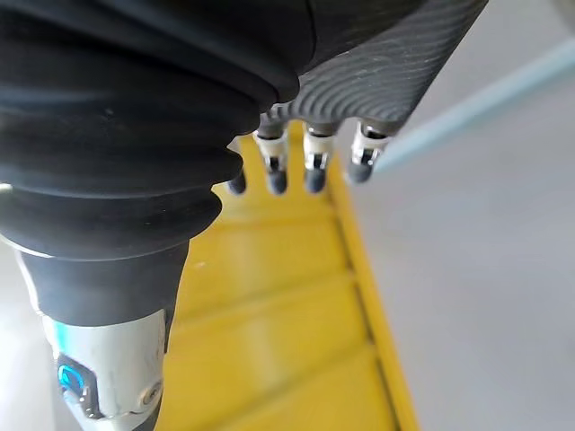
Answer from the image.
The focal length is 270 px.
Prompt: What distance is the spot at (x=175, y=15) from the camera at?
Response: That's 37 millimeters.

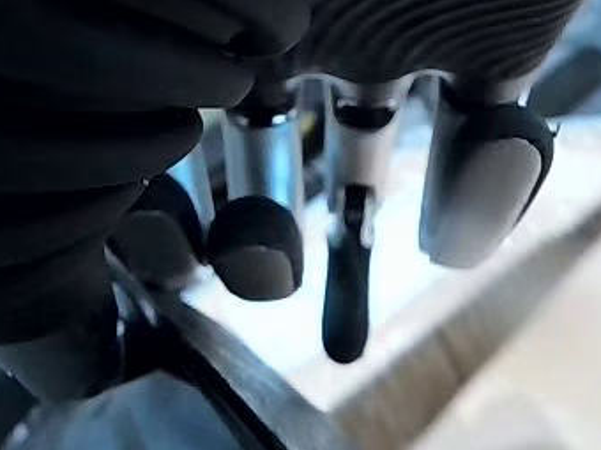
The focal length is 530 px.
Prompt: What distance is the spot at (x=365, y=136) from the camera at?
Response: That's 113 millimeters.

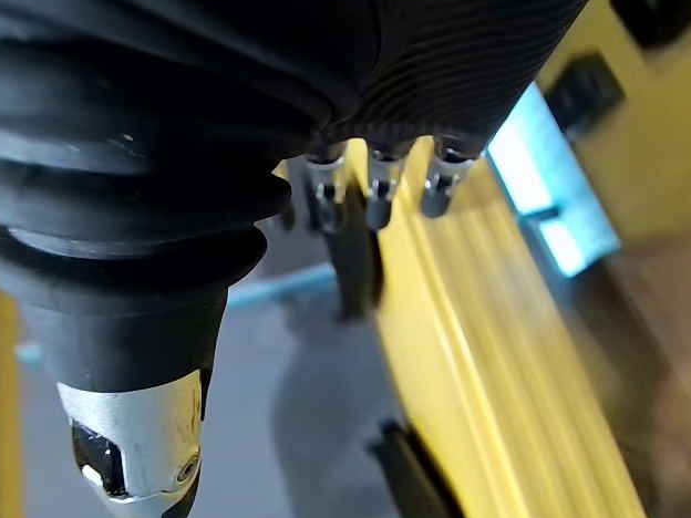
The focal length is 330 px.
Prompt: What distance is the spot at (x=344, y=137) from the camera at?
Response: That's 89 millimeters.

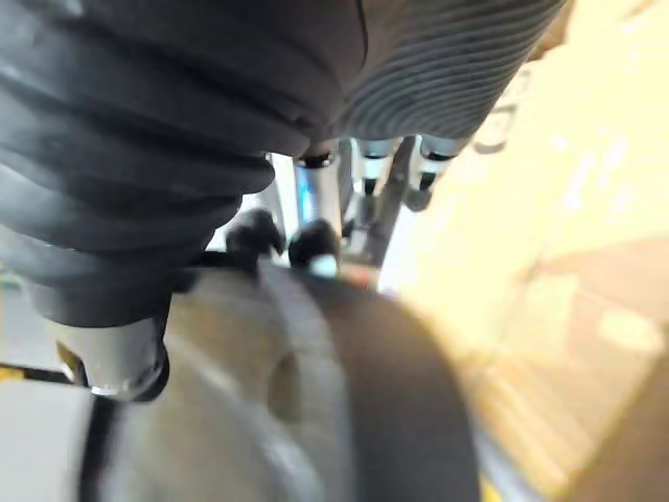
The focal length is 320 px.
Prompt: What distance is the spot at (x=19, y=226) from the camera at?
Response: That's 47 millimeters.

